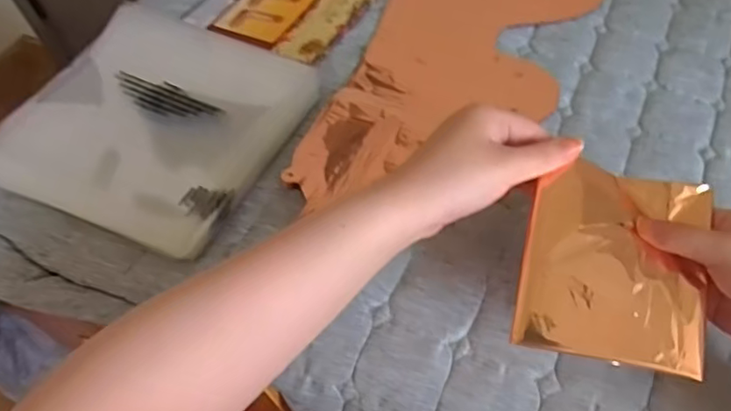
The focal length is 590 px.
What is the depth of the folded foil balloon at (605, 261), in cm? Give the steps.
Edge pixels: (521, 262), (704, 300)
Physical size ≈ 12.3 cm
Apparent size = √((704 - 521)² + (300 - 262)²) = 187 px
Distance from the camera = focal length × physical size / apparent size = 590 × 12.3 / 187 = 38.8 cm
